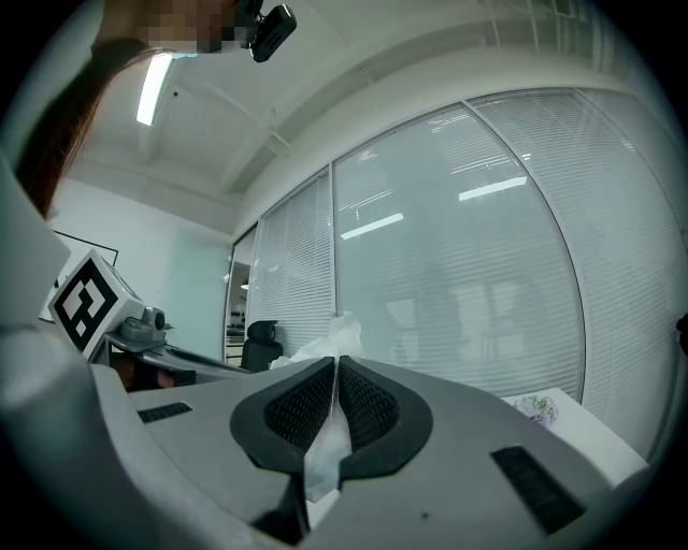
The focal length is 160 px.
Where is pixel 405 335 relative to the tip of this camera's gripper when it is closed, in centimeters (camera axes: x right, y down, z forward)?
(25.6, 19.2, 49.9)

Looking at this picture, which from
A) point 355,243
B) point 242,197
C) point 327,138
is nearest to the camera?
point 355,243

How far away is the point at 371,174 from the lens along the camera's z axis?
890 mm

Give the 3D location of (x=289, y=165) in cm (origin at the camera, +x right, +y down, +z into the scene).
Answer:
(-60.5, -122.3, 157.9)

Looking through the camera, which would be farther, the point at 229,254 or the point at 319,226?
the point at 229,254

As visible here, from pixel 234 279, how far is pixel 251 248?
1.725ft

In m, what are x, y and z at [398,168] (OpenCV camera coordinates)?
(0.306, -0.597, 0.789)

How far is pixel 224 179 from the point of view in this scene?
6.723ft

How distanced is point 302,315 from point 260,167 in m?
2.495

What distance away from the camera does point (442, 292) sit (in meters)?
0.559

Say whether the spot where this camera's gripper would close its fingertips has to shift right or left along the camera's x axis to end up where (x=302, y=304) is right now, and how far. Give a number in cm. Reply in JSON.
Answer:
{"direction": "left", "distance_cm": 24.9}

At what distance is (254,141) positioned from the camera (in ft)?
5.222

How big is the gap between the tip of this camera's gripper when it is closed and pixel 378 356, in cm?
63.9

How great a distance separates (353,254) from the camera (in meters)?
0.848

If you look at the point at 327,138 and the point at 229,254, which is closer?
the point at 327,138

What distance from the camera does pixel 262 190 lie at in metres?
1.857

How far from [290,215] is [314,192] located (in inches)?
11.46

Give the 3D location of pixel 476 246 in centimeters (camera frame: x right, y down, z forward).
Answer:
(50.3, -10.7, 51.0)

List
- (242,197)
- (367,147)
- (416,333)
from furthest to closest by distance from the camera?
(242,197), (367,147), (416,333)

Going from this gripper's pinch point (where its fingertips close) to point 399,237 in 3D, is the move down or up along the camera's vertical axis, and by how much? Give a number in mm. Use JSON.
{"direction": "up", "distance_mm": 221}

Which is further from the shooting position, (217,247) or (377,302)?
(217,247)

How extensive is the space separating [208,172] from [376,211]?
301.1 cm

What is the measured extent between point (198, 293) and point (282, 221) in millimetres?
1519

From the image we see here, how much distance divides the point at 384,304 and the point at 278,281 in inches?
33.18

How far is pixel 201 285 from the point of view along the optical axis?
1.724 metres

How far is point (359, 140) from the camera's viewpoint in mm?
1008

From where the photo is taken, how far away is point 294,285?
3.540 ft
